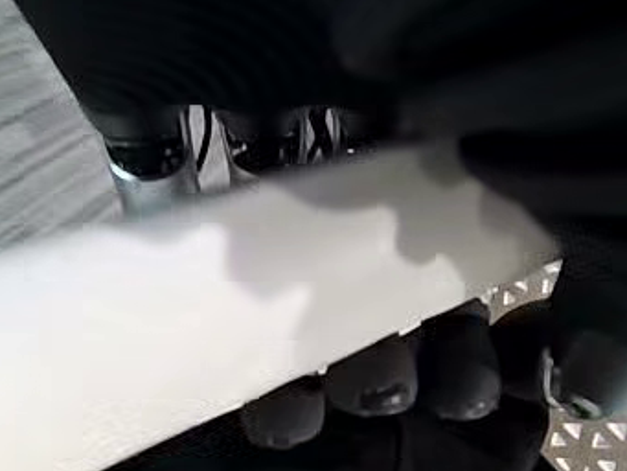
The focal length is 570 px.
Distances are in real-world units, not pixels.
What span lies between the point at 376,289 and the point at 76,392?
0.127ft

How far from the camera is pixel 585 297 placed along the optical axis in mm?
76

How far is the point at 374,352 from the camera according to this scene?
0.10m

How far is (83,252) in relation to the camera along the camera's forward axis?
0.06 m

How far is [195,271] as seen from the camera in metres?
0.06

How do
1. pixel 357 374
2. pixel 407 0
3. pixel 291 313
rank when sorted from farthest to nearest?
pixel 357 374, pixel 291 313, pixel 407 0

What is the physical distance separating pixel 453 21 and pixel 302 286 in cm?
3.3

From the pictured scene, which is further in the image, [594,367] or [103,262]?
[594,367]

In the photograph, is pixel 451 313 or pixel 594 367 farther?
pixel 451 313

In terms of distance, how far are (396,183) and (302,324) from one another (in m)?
0.02

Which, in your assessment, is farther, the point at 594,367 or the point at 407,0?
the point at 594,367

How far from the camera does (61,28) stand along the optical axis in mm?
71

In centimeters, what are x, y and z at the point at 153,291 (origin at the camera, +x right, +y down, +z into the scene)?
(-1.7, 0.6, 6.1)

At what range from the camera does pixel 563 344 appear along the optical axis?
8.7 cm

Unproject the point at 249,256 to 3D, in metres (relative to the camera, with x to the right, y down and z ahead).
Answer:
(-0.007, 0.002, 0.066)

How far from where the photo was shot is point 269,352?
2.82 inches

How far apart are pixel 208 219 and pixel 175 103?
0.74 inches

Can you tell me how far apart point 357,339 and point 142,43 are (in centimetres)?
4.6

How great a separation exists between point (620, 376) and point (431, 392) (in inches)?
1.55

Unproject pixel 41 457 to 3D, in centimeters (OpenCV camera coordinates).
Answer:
(-3.0, 2.4, 6.1)

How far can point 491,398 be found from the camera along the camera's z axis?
0.11 m

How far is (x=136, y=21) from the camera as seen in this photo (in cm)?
6.4

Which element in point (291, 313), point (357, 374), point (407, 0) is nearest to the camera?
point (407, 0)
